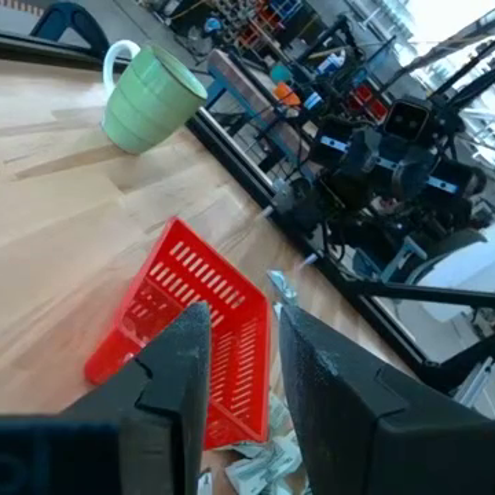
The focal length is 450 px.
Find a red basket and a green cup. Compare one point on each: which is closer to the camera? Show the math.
Red basket: at (186, 275), depth ≈ 38.0 cm
Green cup: at (158, 94), depth ≈ 46.6 cm
Depths: 38.0 < 46.6
Answer: red basket
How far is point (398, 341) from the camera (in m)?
0.765
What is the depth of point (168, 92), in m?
0.464
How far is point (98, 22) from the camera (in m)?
0.601
